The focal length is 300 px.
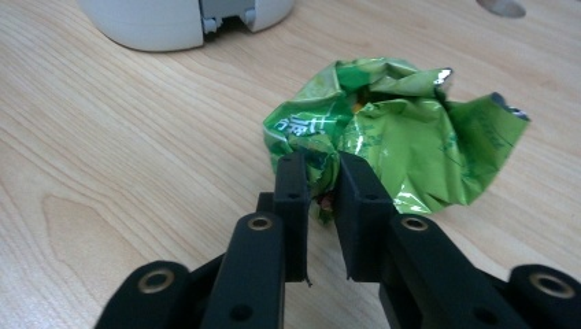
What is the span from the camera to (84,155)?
154 millimetres

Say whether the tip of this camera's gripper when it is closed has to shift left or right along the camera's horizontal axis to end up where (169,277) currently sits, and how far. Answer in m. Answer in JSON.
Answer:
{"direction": "left", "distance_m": 0.032}

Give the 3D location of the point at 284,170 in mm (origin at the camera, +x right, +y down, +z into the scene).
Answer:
(-2, 2, 92)

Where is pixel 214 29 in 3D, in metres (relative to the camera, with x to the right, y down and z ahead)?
(-0.052, -0.092, 0.203)

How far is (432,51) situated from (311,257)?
0.660 ft

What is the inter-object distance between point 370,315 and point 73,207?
14.1 cm

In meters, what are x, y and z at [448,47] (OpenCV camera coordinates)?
(0.133, -0.098, 0.247)

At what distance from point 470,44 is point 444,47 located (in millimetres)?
27

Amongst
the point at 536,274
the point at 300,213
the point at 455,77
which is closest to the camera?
the point at 536,274

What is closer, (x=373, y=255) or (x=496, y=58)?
(x=373, y=255)

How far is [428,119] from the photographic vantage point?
0.119m

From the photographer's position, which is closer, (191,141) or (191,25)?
(191,141)

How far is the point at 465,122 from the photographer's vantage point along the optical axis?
11.4cm

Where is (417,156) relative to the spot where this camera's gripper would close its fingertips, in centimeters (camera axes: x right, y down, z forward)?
(4.3, -0.9, 0.8)

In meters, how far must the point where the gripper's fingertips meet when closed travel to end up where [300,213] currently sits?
0.037

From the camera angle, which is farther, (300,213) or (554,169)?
(554,169)

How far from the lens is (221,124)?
175 mm

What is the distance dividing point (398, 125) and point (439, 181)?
2.8cm

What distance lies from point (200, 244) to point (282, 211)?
2.86 inches

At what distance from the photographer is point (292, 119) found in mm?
127

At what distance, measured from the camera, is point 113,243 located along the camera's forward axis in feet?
0.426

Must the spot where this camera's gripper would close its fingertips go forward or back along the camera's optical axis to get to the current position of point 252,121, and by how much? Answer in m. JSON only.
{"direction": "forward", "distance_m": 0.066}

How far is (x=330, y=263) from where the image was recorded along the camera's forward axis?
0.440 feet

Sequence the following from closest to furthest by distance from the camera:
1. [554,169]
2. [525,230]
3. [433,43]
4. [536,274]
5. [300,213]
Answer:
[536,274] → [300,213] → [525,230] → [554,169] → [433,43]

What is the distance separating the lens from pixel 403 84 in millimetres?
119

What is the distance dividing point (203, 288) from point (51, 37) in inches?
9.18

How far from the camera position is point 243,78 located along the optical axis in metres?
0.199
